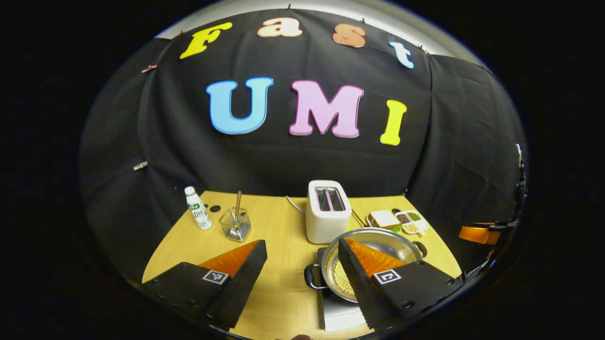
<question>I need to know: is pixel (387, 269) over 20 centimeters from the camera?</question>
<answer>no</answer>
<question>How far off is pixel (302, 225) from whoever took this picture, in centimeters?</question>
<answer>57.4 centimeters, roughly.</answer>
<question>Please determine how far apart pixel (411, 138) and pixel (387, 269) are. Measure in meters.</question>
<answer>Straight line: 1.025 meters.</answer>
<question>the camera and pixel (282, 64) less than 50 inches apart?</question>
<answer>yes</answer>
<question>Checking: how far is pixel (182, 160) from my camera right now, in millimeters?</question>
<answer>The depth is 664 millimeters.</answer>
